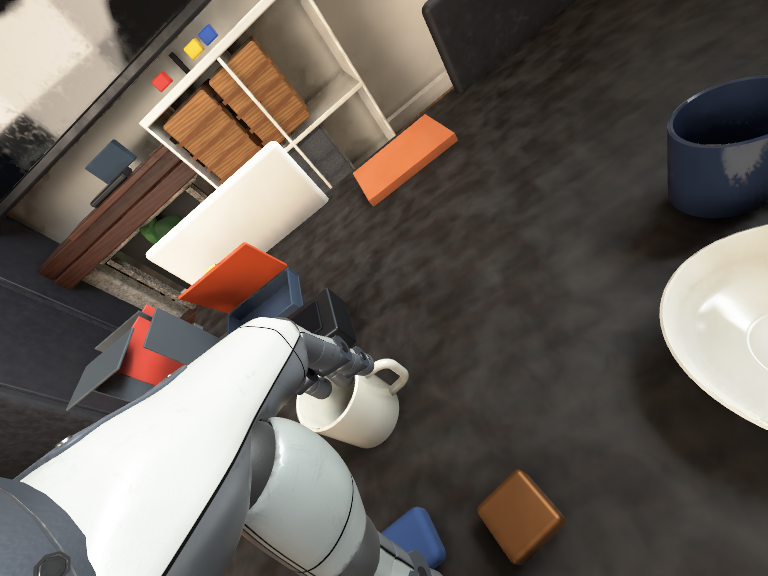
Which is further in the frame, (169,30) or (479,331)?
(169,30)

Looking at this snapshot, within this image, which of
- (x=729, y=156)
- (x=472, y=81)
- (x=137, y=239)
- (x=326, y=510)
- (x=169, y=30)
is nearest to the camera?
(x=326, y=510)

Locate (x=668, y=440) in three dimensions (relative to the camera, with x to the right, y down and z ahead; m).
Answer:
(0.233, 0.125, 0.273)

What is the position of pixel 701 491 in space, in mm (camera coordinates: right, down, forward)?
(236, 151, 248)

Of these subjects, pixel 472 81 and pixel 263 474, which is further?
pixel 472 81

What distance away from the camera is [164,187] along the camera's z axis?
6.695ft

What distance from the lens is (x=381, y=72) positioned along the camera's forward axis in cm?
240.1

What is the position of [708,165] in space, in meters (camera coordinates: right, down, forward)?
(0.292, -0.110, 0.300)

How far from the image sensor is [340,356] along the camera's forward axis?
0.173 meters

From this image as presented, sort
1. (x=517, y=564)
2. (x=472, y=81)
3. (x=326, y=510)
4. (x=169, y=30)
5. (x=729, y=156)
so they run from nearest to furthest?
(x=326, y=510), (x=517, y=564), (x=729, y=156), (x=472, y=81), (x=169, y=30)

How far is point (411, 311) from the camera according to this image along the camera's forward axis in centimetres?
50.1

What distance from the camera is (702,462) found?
25.6cm

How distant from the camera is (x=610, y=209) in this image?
0.414 m

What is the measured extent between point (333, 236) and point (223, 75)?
5.101ft

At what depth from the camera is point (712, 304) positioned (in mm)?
293

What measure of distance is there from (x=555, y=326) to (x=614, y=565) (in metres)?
0.206

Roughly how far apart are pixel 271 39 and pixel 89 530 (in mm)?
2610

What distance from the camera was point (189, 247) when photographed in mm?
833

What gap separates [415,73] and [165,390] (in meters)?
2.891

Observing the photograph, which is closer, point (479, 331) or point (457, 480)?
point (457, 480)

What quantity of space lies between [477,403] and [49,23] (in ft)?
8.036

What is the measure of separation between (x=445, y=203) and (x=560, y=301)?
28.5cm

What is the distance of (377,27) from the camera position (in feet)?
7.318
